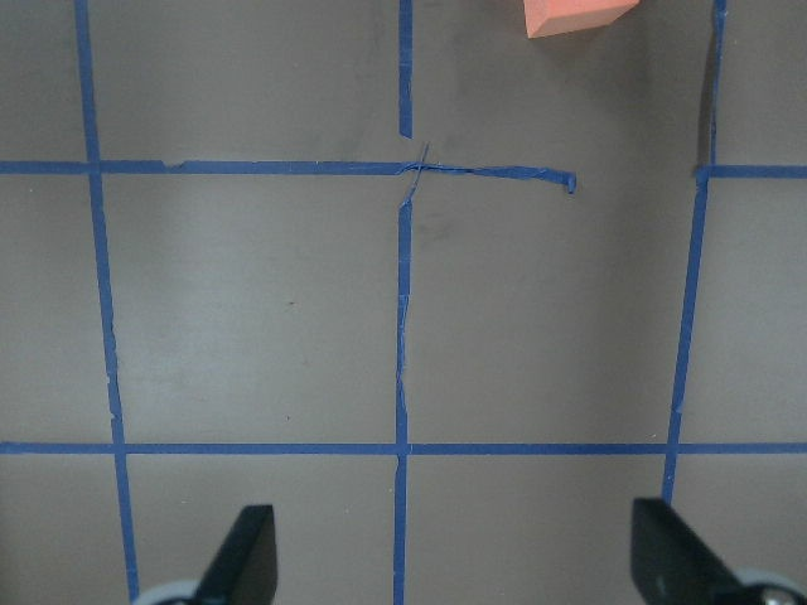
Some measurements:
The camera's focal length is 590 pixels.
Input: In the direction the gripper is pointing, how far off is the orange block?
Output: 264mm
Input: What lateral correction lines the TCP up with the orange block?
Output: right 85mm
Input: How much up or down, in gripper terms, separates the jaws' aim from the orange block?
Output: up 222mm
